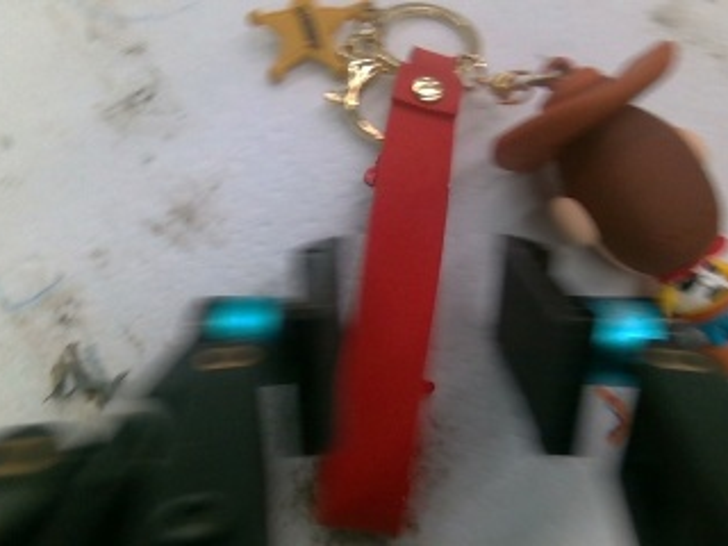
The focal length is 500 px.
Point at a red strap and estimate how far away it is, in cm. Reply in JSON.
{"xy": [396, 308], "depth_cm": 8.6}
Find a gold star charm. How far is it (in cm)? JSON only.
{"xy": [308, 35], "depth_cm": 13.5}
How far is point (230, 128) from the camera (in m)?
0.13
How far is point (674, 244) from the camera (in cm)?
9.6
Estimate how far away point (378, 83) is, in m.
0.13
